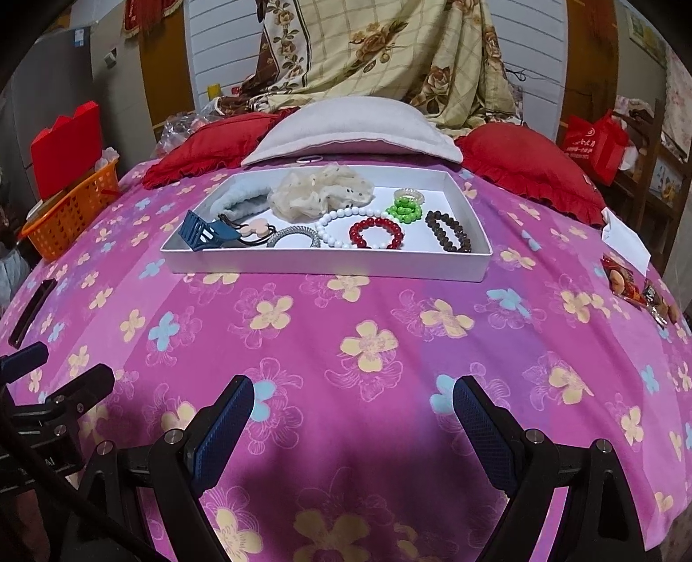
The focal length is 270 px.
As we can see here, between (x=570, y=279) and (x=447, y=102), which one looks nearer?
(x=570, y=279)

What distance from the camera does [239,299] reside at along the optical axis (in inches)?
9.13

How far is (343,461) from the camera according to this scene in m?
0.131

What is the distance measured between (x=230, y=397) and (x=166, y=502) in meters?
0.053

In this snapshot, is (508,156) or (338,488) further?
(508,156)

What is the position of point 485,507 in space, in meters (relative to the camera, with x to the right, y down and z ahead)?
(0.080, 0.126, 0.100)

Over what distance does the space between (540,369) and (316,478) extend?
0.579 feet

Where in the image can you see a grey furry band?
(240, 201)

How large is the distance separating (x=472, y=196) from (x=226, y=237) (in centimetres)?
33.9

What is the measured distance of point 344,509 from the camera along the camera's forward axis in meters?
0.109

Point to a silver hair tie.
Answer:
[294,237]

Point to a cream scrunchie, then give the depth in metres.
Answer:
(320, 195), 0.311 metres

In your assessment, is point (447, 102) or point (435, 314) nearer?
point (435, 314)

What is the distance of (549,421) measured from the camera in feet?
0.430

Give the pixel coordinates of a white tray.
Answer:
[329,261]

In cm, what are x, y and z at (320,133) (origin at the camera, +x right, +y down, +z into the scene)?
(-4.9, -28.1, 46.6)

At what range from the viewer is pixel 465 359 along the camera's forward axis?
177mm

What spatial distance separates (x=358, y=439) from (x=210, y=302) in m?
0.176

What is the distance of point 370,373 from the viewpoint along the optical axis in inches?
6.87

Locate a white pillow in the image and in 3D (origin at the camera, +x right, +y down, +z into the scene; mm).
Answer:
(351, 132), at (10, -276, 456)

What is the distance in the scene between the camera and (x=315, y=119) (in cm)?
47.4

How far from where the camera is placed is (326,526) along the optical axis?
102 millimetres
